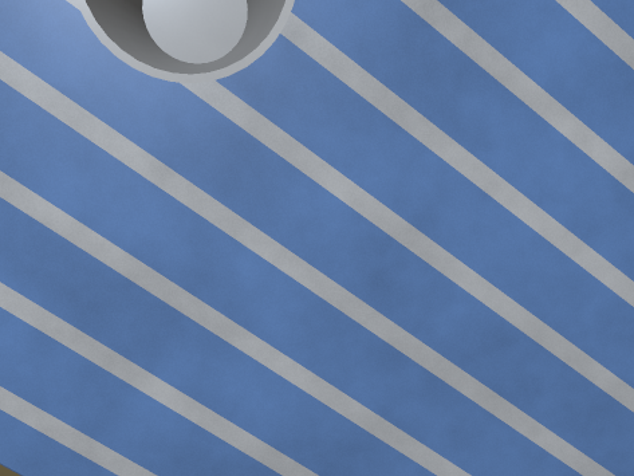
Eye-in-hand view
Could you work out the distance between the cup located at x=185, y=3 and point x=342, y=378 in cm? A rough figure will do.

20 centimeters

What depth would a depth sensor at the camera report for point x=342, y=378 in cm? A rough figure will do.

34 centimeters

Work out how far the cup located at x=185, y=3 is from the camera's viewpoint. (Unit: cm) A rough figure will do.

29 centimeters

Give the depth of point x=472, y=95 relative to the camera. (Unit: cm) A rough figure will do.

32 centimeters

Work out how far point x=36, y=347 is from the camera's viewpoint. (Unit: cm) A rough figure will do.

31 centimeters

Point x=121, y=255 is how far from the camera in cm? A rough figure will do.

31 centimeters

